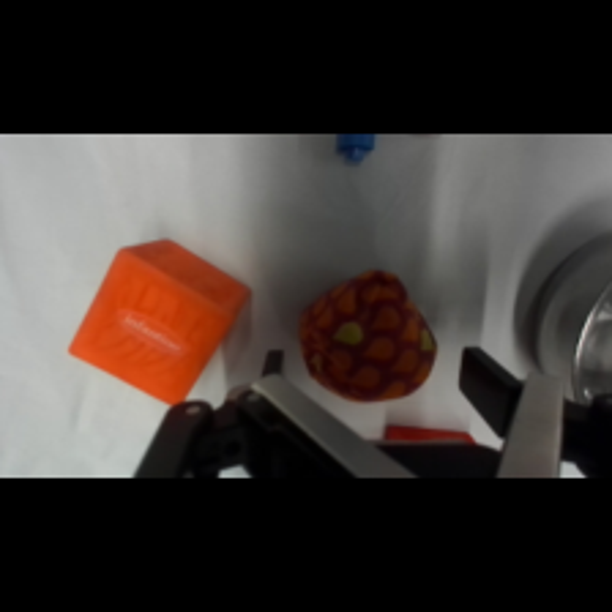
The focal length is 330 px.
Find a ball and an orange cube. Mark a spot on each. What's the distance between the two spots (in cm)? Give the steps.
Ball: pixel (367, 337), depth ≈ 15.1 cm
Orange cube: pixel (157, 318), depth ≈ 14.3 cm
Gap across the image ≈ 9.3 cm
Depth gap = 15.1 - 14.3 = 0.8 cm
Total distance = sqrt(gap across the image^2 + depth gap^2) = sqrt(9.3^2 + 0.8^2) = 9.3 cm
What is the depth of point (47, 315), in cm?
19.5
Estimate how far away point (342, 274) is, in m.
0.192
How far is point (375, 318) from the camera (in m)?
0.152
